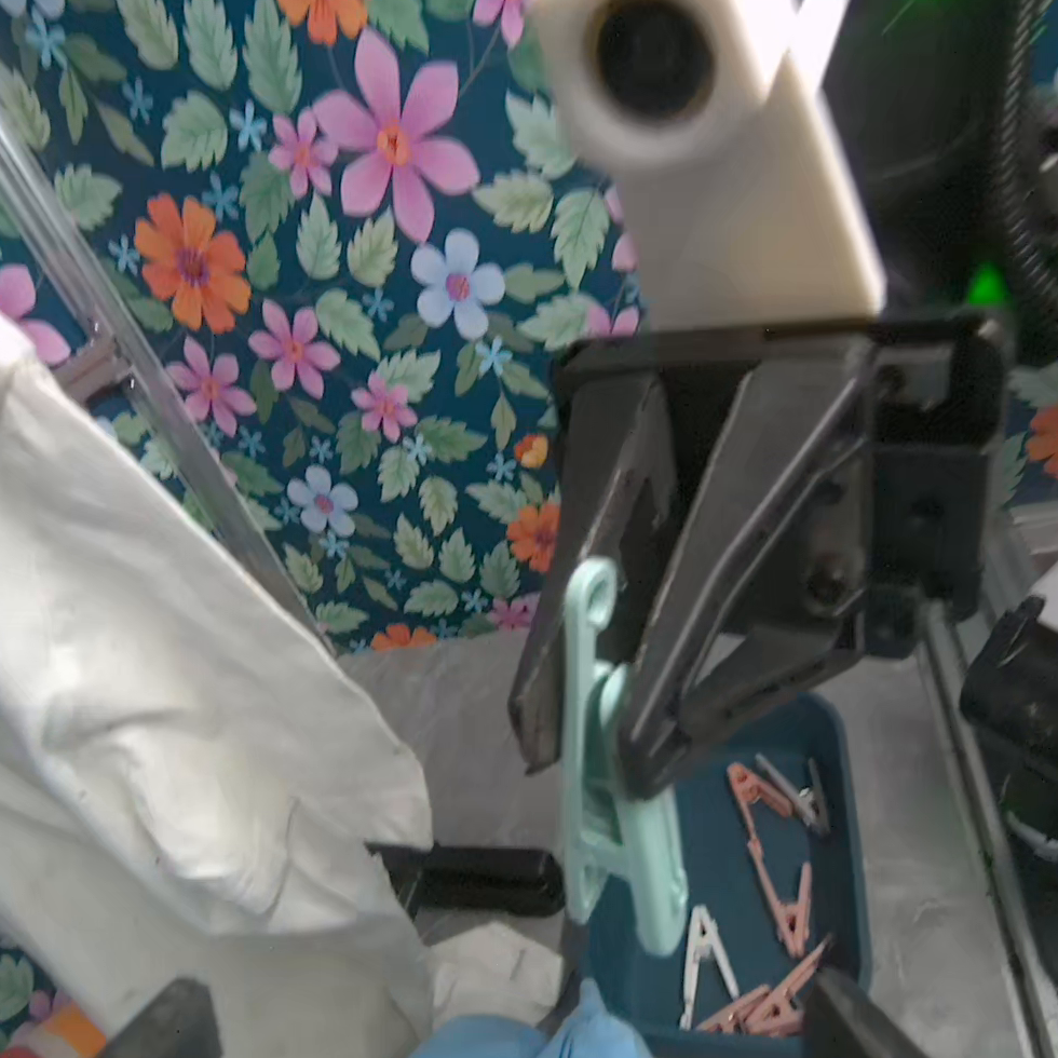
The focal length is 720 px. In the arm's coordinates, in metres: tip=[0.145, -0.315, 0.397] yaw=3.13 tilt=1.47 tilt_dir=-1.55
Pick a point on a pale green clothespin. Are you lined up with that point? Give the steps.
Pale green clothespin: pixel (602, 756)
Where the gripper would land, going straight down: below the picture
Offset right in the picture ≈ 0.013 m
Offset up in the picture ≈ 0.045 m
Picture right, in the arm's axes = (cos(yaw), sin(yaw)) = (cos(3.13), sin(3.13)) = (-1.000, 0.012)
Picture up, in the arm's axes = (-sin(yaw), cos(yaw)) = (-0.012, -1.000)
Move = offset right * picture right + offset up * picture up = 0.013 * (-1.000, 0.012) + 0.045 * (-0.012, -1.000) = (-0.014, -0.045) m
Target = tip + move = (0.145, -0.315) + (-0.014, -0.045) = (0.131, -0.360) m
Length of the move = sqrt((-0.014)^2 + (-0.045)^2) = 0.047 m
Lined up (within 0.02 m)? 0.047 >= 0.02, so no
